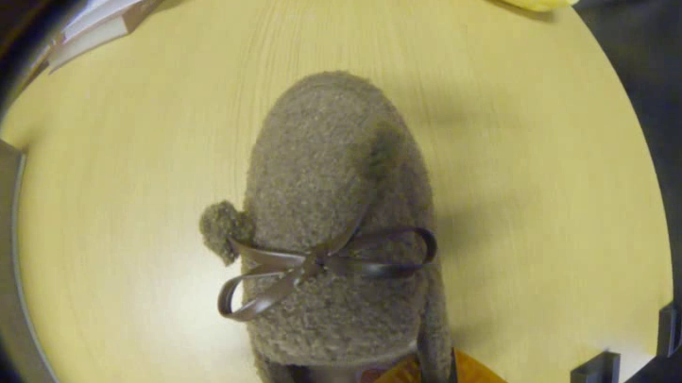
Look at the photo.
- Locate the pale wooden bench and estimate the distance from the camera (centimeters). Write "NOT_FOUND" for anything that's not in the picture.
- column 532, row 169, 20.5cm
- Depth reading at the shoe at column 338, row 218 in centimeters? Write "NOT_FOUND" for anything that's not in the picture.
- 11.0cm.
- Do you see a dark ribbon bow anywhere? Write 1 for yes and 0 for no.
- 1
